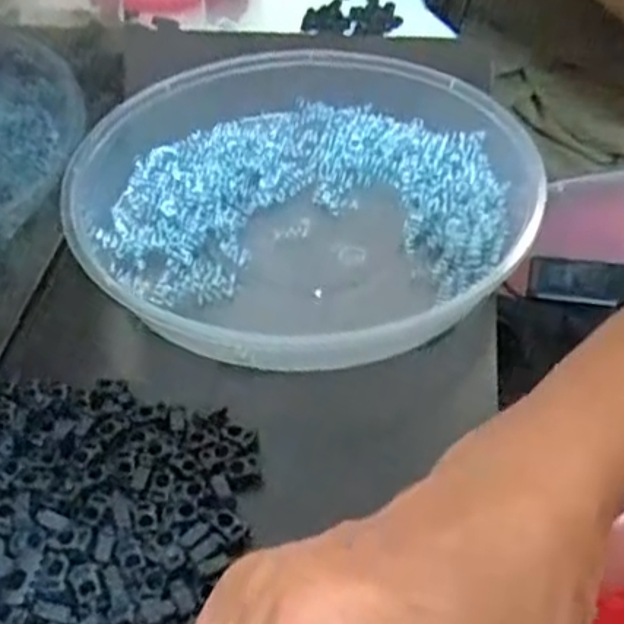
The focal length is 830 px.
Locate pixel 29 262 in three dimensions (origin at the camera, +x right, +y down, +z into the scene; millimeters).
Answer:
(-137, -24, 401)

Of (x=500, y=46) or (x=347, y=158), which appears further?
(x=500, y=46)

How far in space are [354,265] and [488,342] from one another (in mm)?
83

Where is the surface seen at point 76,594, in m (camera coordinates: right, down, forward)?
(-0.082, 0.098, 0.289)

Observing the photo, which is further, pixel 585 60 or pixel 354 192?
pixel 585 60

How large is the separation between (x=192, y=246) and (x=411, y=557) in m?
0.277

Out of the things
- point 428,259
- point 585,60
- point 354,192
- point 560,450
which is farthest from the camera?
point 585,60

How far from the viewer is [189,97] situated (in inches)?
19.52

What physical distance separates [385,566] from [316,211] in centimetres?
29.8

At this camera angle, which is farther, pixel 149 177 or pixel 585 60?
pixel 585 60

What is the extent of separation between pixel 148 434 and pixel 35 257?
0.119 meters

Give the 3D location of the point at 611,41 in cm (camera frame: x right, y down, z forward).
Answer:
(26.1, -23.6, 73.0)

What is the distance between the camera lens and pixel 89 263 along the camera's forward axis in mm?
373

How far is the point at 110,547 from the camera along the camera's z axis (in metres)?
0.305

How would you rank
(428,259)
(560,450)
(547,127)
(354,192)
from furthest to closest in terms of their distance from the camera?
(547,127) → (354,192) → (428,259) → (560,450)

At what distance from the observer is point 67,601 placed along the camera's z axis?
0.290m

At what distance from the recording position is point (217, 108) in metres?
0.504

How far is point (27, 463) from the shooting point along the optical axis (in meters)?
0.333

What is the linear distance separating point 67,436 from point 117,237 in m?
0.118

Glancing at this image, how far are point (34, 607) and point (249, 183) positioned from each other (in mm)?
248

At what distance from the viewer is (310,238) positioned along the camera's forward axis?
1.428 ft

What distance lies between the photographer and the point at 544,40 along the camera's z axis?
2.537 feet

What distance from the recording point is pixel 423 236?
42.4cm
